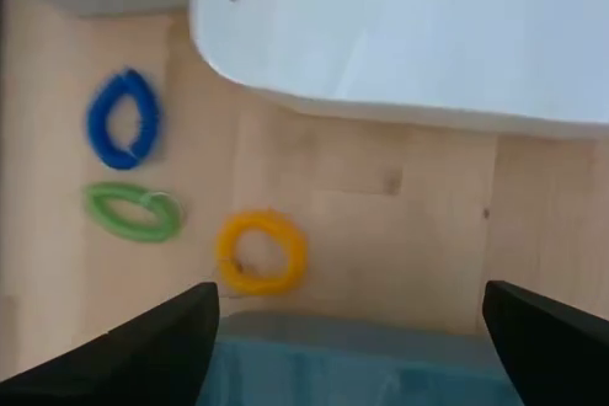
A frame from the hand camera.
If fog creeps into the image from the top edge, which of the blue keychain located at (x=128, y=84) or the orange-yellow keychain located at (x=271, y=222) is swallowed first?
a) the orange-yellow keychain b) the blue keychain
b)
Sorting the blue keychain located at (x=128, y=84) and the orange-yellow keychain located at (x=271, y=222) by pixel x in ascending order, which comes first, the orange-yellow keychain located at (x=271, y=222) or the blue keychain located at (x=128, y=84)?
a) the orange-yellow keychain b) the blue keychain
b)
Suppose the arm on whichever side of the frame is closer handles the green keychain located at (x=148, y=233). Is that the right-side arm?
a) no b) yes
a)
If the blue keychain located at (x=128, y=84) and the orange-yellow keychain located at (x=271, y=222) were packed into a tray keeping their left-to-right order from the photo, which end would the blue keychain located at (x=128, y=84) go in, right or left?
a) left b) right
a)
